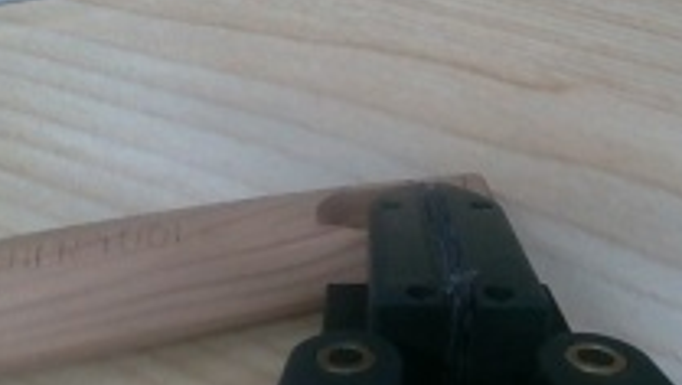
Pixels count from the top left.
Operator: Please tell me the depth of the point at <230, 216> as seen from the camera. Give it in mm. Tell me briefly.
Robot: I'd estimate 99 mm.
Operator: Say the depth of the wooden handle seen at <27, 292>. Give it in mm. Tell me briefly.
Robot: 111 mm, roughly.
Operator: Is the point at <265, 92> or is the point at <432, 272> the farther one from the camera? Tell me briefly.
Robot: Looks like the point at <265, 92>.
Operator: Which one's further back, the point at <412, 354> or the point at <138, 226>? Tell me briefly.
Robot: The point at <138, 226>, by depth.
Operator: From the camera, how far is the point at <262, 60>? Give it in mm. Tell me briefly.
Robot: It's 149 mm away.
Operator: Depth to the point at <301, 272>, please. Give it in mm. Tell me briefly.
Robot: Maybe 96 mm.
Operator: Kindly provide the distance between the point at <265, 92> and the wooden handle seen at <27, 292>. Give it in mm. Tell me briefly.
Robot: The distance is about 60 mm.
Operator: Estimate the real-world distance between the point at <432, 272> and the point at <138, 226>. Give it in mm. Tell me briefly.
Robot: I get 57 mm.
